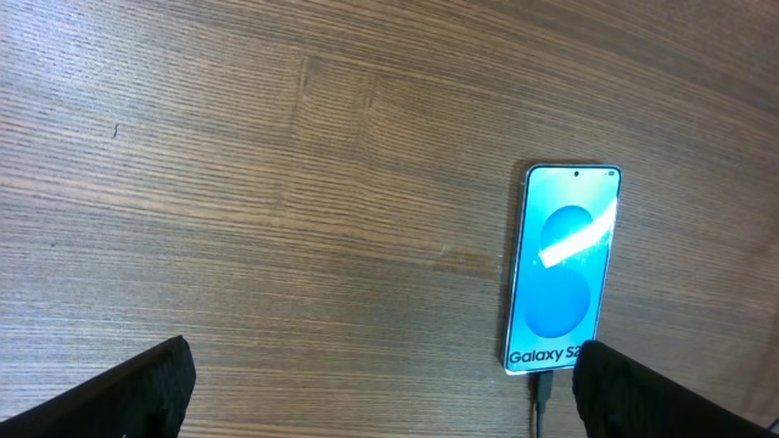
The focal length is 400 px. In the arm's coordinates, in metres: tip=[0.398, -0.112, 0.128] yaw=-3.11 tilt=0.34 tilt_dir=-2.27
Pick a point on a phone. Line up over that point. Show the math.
Phone: pixel (572, 190)
Going straight down, the gripper lands at: (332, 229)
Offset right in the picture ≈ 0.152 m
Offset up in the picture ≈ 0.022 m
Picture right, in the arm's axes = (cos(yaw), sin(yaw)) = (cos(-3.11), sin(-3.11)) = (-1.000, -0.032)
Picture up, in the arm's axes = (-sin(yaw), cos(yaw)) = (0.032, -1.000)
Move = offset right × picture right + offset up × picture up = 0.152 × (-1.000, -0.032) + 0.022 × (0.032, -1.000) = (-0.151, -0.027) m
Goal = tip + move = (0.398, -0.112) + (-0.151, -0.027) = (0.247, -0.139) m
Length of the move = √((-0.151)² + (-0.027)²) = 0.153 m
Lined up already (within 0.02 m)? 0.153 ≥ 0.02, so no
